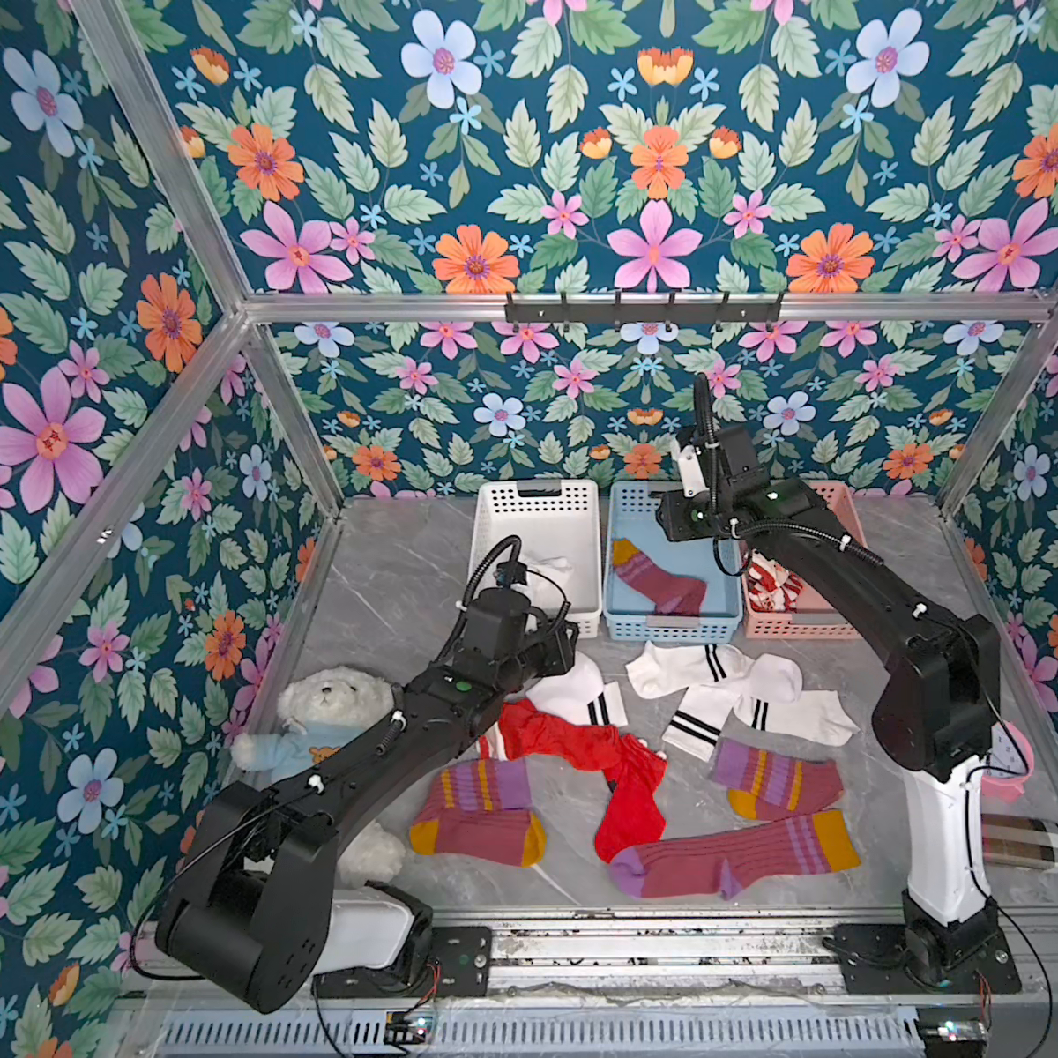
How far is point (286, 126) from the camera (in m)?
0.778
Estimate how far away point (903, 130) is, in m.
0.785
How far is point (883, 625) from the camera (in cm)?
56.3
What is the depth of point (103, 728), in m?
0.728
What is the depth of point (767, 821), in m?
0.857
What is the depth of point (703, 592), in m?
1.079
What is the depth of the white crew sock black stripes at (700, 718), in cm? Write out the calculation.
Physical size ≈ 11.1 cm
Edges: (684, 752), (717, 685)
Size in the image = √((717 - 684)² + (752 - 685)²) = 75 px
Focal length ≈ 650 px
Depth = focal length · physical size / size in the image = 650 · 11.1 / 75 = 96.2 cm
